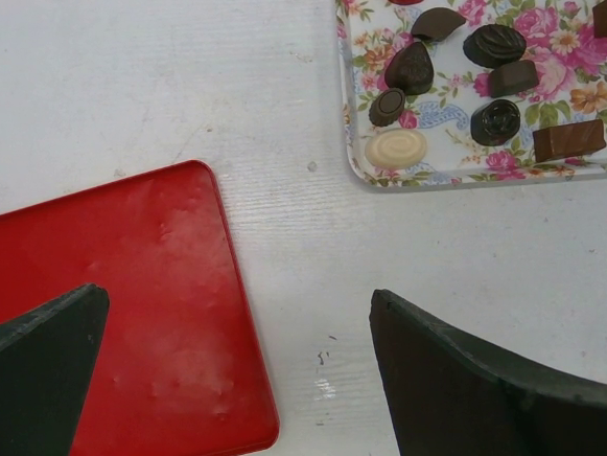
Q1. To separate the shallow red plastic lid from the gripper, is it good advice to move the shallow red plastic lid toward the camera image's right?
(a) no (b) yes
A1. a

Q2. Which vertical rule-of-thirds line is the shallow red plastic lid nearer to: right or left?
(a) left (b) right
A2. a

